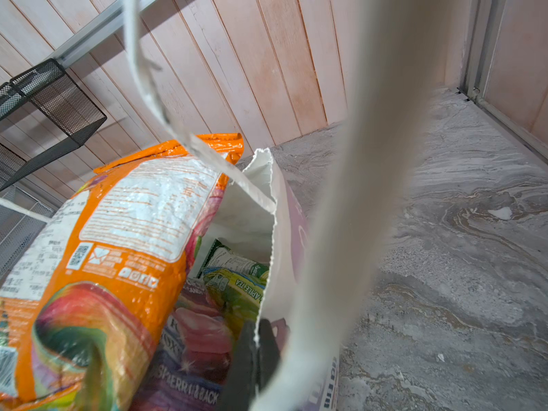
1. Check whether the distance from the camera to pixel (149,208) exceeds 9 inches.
nope
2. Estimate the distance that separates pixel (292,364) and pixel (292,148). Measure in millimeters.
548 millimeters
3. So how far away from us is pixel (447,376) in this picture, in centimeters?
25.3 centimeters
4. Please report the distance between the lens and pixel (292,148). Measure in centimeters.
58.6 centimeters
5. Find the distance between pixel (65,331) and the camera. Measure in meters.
0.102 meters
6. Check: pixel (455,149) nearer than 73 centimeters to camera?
yep
